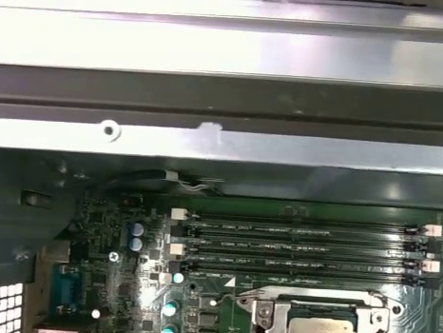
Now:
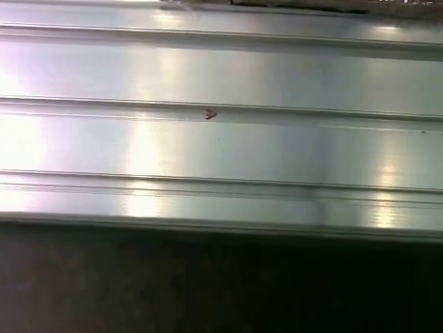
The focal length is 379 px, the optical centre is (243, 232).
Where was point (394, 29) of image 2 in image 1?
[442, 19]
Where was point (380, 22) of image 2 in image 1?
[432, 13]
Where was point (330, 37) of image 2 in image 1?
[392, 25]
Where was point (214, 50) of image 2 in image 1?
[301, 34]
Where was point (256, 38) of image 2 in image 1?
[334, 25]
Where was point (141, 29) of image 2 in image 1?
[245, 15]
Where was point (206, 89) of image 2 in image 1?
[295, 65]
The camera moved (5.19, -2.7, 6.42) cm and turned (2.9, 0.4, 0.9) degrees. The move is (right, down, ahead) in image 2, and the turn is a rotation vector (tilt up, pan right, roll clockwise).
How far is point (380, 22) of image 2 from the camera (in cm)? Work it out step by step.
Match in image 1: (432, 13)
Lens distortion: small
Without the rotation = (432, 13) rotated by (-2.9, -0.4, -0.9) degrees = (420, 36)
Shift in x = 420 - 380 = 40 px
Pixels from centre = 420 - 243 = 177 px
Depth = (focal length * move right - pixels from centre * move ahead) / shift = (379 * 5.19 - 177 * 6.42) / 40 = (1967.01 - 1136.34) / 40 = 830.67 / 40 = 20.8 cm
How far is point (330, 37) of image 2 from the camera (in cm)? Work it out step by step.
Match in image 1: (392, 25)
Lens distortion: small
Without the rotation = (392, 25) rotated by (-2.9, -0.4, -0.9) degrees = (382, 48)
Shift in x = 382 - 330 = 52 px
Pixels from centre = 382 - 243 = 139 px
Depth = (focal length * move right - pixels from centre * move ahead) / shift = (379 * 5.19 - 139 * 6.42) / 52 = (1967.01 - 892.38) / 52 = 1074.63 / 52 = 20.7 cm
